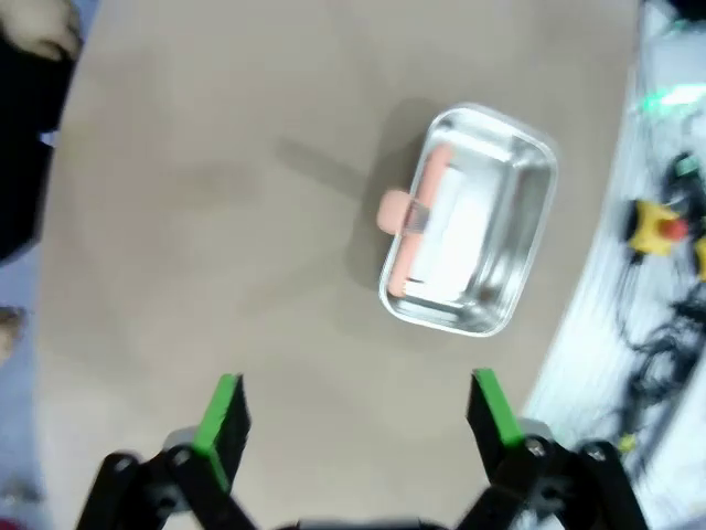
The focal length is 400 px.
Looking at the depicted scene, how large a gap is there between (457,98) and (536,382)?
33.4 cm

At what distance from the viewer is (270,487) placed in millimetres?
425

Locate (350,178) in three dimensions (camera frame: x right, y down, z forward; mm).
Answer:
(-2, -85, 360)

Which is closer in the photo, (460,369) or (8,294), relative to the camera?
(460,369)

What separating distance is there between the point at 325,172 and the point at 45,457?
1.701 feet

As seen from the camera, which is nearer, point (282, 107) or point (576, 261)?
point (282, 107)

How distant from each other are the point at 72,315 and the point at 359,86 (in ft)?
1.231

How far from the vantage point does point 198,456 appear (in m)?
0.092

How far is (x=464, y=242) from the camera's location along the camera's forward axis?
0.385 metres

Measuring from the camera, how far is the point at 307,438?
41.5cm

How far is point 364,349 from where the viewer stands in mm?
400

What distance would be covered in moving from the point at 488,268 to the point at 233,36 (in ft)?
1.102

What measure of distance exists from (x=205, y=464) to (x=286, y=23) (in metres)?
0.362

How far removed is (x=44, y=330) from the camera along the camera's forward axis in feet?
1.159

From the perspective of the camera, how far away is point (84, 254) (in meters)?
0.345

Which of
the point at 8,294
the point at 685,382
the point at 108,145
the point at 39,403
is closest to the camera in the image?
the point at 108,145

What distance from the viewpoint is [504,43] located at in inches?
13.47

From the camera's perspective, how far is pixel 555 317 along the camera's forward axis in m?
0.419

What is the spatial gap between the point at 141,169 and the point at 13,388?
162.0cm

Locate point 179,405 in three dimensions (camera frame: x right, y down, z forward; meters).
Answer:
(-0.187, 0.146, 0.389)

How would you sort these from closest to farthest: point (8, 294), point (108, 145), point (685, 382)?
point (108, 145) < point (685, 382) < point (8, 294)

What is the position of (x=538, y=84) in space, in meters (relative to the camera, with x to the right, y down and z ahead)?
(0.194, -0.194, 0.355)

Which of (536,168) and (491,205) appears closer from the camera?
(536,168)
